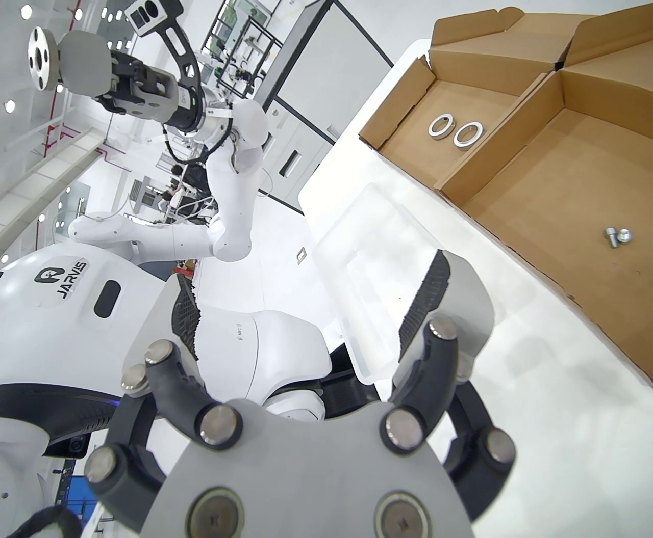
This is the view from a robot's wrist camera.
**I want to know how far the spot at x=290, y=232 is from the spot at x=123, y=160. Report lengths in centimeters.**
roughly 563.0 cm

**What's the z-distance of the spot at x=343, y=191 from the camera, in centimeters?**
roughly 70.9 cm

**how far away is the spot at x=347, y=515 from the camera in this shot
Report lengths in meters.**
roughly 0.045 m

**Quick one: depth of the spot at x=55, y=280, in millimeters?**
roughly 321 mm

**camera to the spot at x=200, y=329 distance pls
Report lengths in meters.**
roughly 0.450 m

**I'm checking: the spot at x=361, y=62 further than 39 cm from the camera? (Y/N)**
Y

